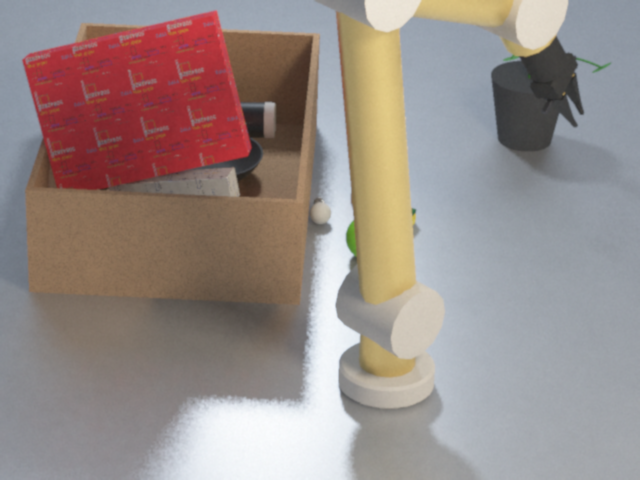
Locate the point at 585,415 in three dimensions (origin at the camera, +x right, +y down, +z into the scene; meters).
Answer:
(0.363, 0.240, 3.022)

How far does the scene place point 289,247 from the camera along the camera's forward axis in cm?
320.8

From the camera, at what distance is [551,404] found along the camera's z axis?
3.043 metres

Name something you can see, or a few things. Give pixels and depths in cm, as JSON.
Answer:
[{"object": "box", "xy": [138, 103], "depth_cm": 326.9}]

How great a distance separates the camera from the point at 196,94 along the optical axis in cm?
326.1

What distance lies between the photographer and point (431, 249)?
11.193 ft

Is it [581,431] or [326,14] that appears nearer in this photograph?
[581,431]

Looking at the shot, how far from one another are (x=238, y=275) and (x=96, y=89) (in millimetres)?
348

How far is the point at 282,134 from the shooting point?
3.735m

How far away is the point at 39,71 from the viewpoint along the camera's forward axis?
3.266m

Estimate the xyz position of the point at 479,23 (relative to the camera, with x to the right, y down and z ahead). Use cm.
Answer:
(21.0, -28.5, 291.1)

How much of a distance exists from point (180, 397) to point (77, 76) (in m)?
0.540

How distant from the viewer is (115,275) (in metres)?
3.243

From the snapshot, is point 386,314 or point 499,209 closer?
point 386,314

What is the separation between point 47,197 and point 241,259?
0.294 metres

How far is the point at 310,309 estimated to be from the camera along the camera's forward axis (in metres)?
3.244

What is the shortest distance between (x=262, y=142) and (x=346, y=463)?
0.932m

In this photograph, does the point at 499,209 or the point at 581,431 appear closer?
the point at 581,431
